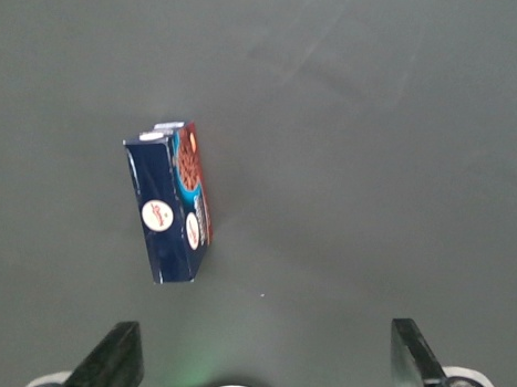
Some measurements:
The axial distance from the jaws to the box at <164, 154> is 26.8 cm.
Relative to the end effector, the box at <164, 154> falls on the left.
